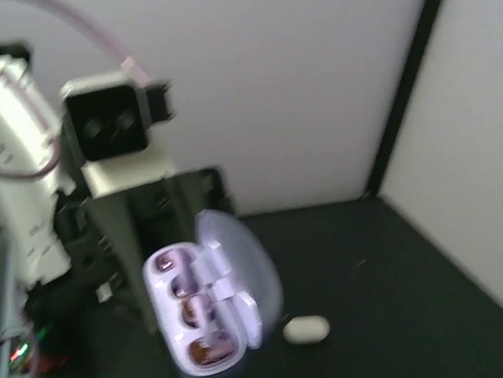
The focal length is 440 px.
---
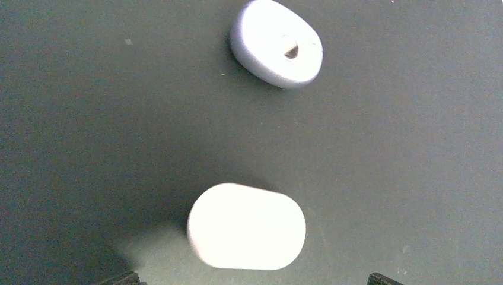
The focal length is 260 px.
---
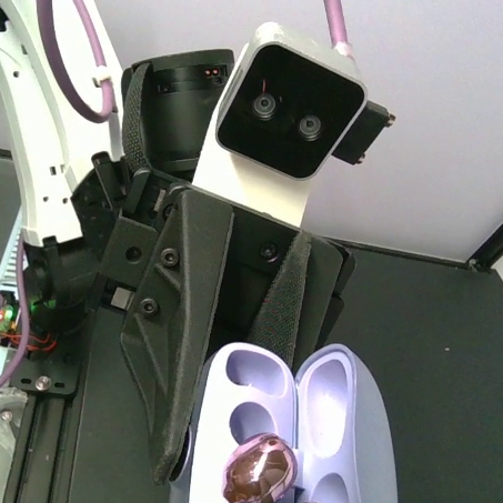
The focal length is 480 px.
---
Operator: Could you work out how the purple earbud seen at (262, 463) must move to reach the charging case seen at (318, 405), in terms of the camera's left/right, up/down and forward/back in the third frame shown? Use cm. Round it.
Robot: 2 cm to the right, 1 cm up and 2 cm forward
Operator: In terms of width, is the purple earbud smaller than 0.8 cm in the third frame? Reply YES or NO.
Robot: NO
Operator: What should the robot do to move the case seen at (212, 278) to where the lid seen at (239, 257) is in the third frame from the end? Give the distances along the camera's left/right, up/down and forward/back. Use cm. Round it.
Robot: 1 cm to the right, 1 cm up and 1 cm back
